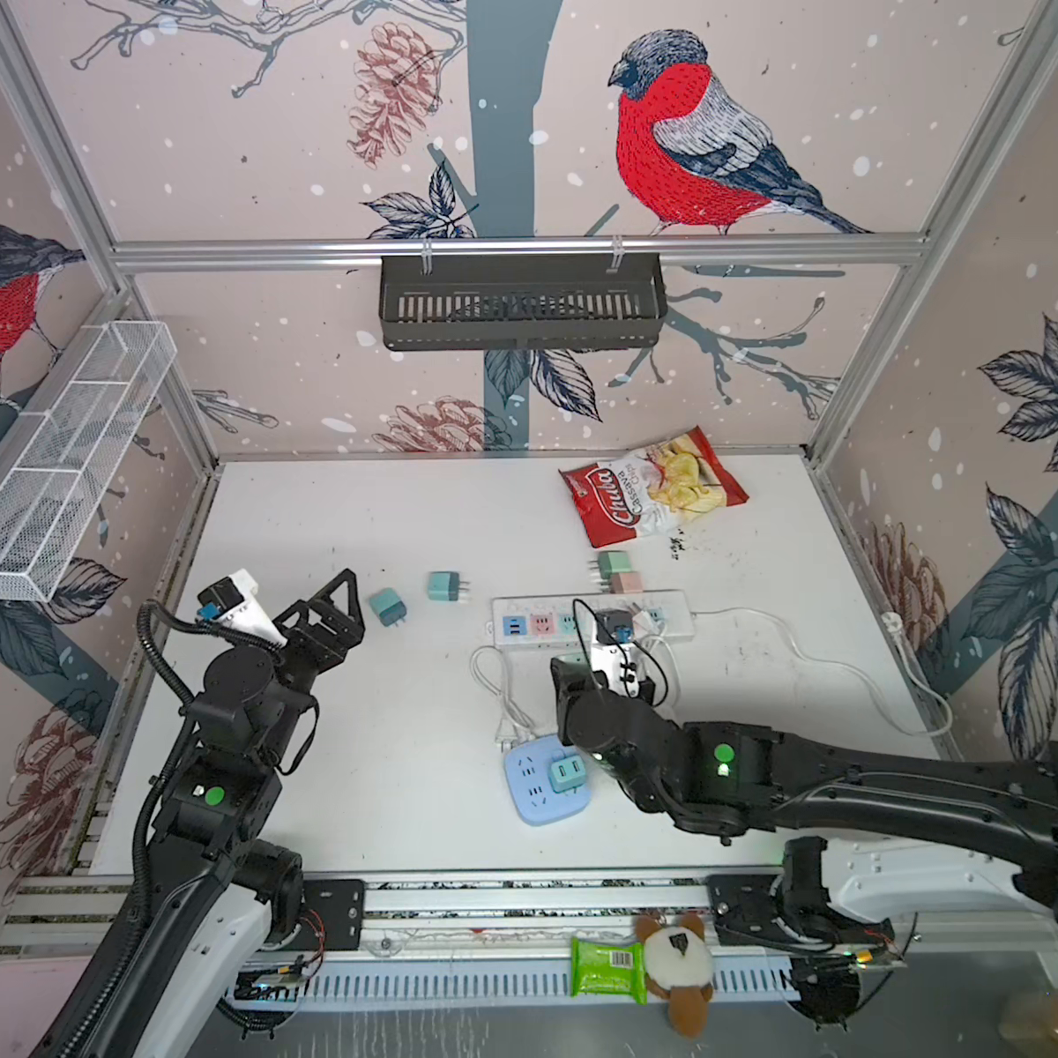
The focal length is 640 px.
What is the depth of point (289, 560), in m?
1.082
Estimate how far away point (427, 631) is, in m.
1.047
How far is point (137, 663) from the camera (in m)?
1.025
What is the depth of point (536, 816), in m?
0.806
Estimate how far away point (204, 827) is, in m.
0.527
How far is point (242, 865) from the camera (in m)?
0.554
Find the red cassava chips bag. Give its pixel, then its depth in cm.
(658, 487), 110.5 cm
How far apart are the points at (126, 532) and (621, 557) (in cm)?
80.5
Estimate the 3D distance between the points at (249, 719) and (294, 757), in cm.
11.3
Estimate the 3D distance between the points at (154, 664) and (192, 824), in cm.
14.0
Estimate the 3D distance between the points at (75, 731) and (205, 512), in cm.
41.6
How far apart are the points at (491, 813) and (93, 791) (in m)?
0.562
